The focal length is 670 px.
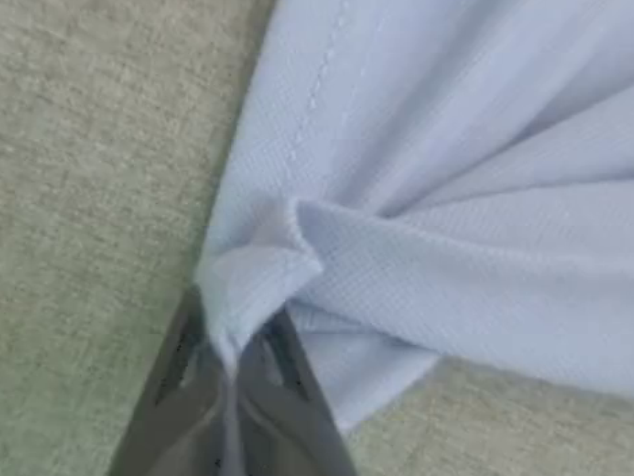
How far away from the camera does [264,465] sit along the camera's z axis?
0.247ft

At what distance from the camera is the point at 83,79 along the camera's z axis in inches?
4.11

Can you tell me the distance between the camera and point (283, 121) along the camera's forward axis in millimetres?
115

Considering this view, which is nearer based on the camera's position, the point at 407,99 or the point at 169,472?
the point at 169,472

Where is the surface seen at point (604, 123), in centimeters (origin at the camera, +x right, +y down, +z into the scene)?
(5.3, -2.1, 13.4)

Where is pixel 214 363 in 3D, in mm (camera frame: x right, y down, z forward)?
(-13, 16, 84)

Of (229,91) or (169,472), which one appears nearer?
(169,472)

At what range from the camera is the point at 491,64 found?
126 millimetres

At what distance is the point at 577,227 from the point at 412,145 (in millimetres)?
34

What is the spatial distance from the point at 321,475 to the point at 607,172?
9.3 cm

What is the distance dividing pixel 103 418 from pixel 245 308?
0.043m

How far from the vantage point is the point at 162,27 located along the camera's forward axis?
0.109 meters

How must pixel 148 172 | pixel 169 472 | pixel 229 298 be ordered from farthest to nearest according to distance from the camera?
1. pixel 148 172
2. pixel 229 298
3. pixel 169 472

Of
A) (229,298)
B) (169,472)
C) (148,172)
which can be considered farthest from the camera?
(148,172)

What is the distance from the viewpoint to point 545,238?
126mm

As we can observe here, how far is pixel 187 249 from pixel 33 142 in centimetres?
3.2

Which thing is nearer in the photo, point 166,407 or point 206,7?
point 166,407

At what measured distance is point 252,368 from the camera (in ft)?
0.277

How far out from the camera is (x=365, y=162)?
0.122 m

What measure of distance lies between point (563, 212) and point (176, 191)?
0.070 meters

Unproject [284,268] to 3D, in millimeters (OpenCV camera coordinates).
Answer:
(-5, 4, 95)

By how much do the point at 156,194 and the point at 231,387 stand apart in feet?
0.139

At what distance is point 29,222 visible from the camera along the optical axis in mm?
103
